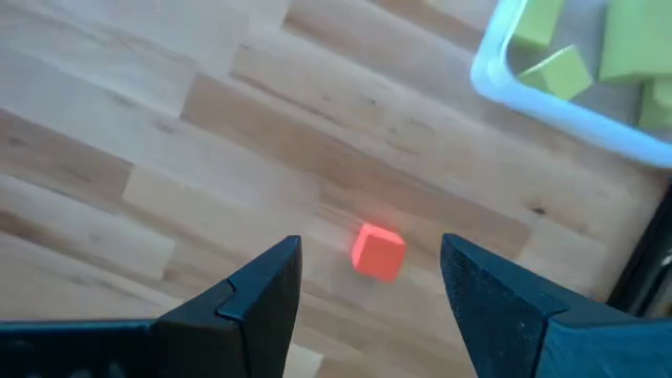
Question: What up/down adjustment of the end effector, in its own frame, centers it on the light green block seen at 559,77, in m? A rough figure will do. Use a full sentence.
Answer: The up/down offset of the light green block seen at 559,77 from the tool axis, in gripper coordinates, is 0.05m up.

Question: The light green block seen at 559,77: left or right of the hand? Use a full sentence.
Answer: To line up with the light green block seen at 559,77, the gripper must shift right.

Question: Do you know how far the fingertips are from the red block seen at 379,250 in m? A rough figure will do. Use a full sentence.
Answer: From the end effector fingertips to the red block seen at 379,250 it is 0.13m.

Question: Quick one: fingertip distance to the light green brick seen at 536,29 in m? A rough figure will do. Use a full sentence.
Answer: The distance separating the light green brick seen at 536,29 from the fingertips is 0.23m.

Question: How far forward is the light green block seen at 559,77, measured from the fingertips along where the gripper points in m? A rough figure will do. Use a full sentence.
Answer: The remaining forward travel before the fingers are even with the light green block seen at 559,77 is 0.15m.

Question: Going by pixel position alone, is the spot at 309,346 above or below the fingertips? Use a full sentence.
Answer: The spot at 309,346 appears below the fingertips in the picture.

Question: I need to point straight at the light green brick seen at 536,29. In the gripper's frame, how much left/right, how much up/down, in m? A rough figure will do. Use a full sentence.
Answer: The sideways and vertical offset from the gripper's axis to the light green brick seen at 536,29 is 0.13m right and 0.08m up.

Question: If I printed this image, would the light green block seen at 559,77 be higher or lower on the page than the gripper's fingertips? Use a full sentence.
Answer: In the image, the light green block seen at 559,77 appears higher than the gripper's fingertips.

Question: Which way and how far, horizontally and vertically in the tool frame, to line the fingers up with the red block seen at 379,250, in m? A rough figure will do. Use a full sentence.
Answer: The alignment correction needed for the red block seen at 379,250 in the gripper's own frame is 0.02m right and 0.07m down.

